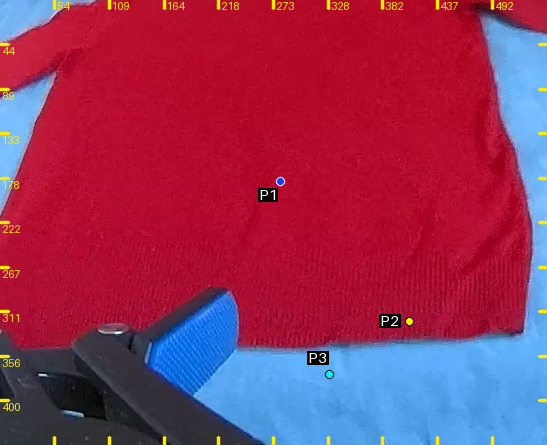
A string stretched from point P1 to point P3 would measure 16.8 centimeters.
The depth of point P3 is 36.5 centimeters.
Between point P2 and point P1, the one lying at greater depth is point P1.
